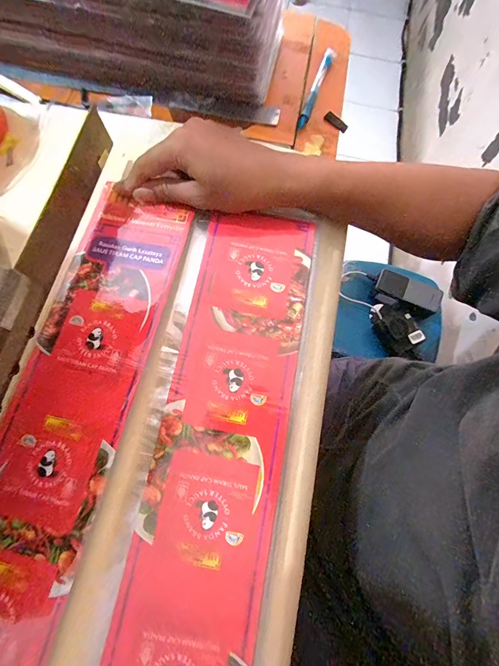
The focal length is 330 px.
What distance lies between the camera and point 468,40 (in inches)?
42.12

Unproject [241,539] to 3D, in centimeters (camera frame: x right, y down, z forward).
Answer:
(-0.7, 15.9, 25.8)

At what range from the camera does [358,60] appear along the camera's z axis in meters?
1.542

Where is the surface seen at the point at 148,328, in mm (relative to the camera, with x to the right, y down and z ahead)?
(-91, -4, 301)

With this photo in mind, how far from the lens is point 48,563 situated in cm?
24.9

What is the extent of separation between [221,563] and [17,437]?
0.635 ft

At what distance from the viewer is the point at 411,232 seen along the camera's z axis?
35.6 cm

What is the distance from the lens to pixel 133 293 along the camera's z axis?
31.2 centimetres

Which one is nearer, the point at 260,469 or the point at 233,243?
the point at 260,469

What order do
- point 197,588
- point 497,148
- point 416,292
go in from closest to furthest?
point 197,588, point 416,292, point 497,148

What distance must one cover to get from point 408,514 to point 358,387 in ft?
0.546

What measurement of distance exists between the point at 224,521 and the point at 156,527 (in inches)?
2.07

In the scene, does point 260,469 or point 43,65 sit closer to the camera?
point 260,469

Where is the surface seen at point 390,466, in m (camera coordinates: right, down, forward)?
(0.164, 0.155, 0.387)

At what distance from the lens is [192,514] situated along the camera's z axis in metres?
0.262

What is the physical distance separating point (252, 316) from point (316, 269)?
0.267ft

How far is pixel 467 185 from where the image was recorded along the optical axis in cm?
33.2

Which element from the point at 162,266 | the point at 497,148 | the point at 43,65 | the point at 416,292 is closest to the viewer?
the point at 162,266

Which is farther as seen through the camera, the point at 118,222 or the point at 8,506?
the point at 118,222

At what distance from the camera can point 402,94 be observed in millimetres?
1596

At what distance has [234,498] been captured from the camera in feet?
0.873

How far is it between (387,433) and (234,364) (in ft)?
0.764

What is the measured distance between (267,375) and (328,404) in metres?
0.206
